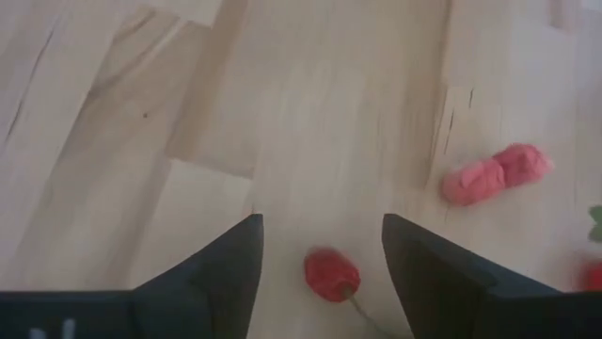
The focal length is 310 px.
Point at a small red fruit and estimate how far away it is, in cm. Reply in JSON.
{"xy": [333, 279], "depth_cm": 13.6}
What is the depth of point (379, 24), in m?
0.19
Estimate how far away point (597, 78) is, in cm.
20.3
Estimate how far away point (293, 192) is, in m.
0.16
